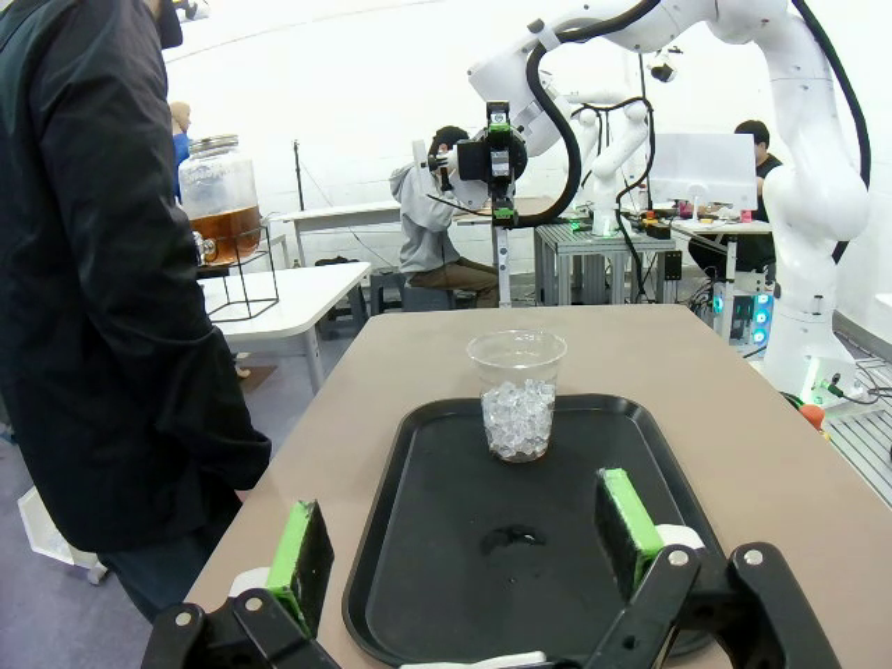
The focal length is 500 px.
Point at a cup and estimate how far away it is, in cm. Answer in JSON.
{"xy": [524, 372], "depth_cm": 41.6}
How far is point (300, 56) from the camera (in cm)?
348.1
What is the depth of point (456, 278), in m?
2.590
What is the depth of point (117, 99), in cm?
30.7
